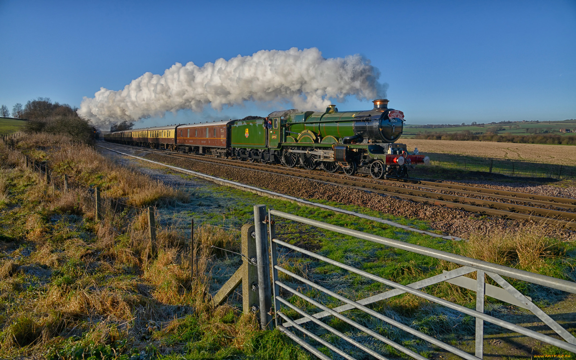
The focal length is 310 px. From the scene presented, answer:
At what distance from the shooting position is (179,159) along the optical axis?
84.9ft

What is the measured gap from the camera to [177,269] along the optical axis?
15.6ft

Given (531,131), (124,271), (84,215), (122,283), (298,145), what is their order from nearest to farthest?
(122,283), (124,271), (84,215), (298,145), (531,131)

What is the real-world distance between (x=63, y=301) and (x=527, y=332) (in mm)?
4934

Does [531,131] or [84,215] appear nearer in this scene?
[84,215]

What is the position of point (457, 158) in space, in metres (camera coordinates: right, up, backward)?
(16.19, 2.10, -30.06)

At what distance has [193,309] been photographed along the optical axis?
3.95 metres

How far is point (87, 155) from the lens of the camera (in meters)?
17.1

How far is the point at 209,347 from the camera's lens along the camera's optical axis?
3246 millimetres

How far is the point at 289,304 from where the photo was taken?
9.78 ft

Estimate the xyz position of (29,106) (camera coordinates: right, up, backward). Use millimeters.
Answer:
(-56353, 16075, -68625)

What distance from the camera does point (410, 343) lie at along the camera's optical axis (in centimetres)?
321

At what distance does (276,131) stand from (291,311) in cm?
1812

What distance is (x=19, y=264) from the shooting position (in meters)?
5.40

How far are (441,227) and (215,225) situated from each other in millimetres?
5643

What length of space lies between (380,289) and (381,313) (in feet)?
2.61

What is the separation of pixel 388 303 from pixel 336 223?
173 inches

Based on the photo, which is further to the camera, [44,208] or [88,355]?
[44,208]

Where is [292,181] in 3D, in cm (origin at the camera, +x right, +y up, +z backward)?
(21, -6, -1431)

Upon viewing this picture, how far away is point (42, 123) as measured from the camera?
39.0 m

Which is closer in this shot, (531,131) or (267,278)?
(267,278)

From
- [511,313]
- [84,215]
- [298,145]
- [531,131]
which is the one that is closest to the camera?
[511,313]

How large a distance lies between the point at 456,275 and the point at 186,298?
11.2 feet
